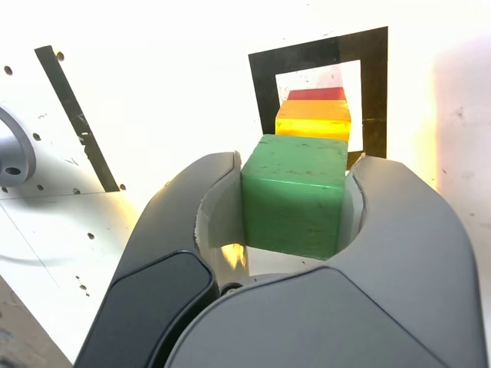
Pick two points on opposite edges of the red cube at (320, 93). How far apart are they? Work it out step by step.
Physical size ≈ 4.1 cm
Opposite edges: (288, 93), (344, 93)
Size in the image = 344 - 288 = 56 px
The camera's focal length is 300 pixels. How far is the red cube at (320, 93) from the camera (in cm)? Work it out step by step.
Distance from the camera = focal length × physical size / size in the image = 300 × 4.1 / 56 = 22.0 cm
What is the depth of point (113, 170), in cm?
31.6
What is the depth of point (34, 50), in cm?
26.6
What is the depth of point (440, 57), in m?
0.201
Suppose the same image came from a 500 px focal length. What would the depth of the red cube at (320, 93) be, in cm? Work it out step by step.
Distance from the camera = focal length × physical size / size in the image = 500 × 4.1 / 56 = 36.6 cm
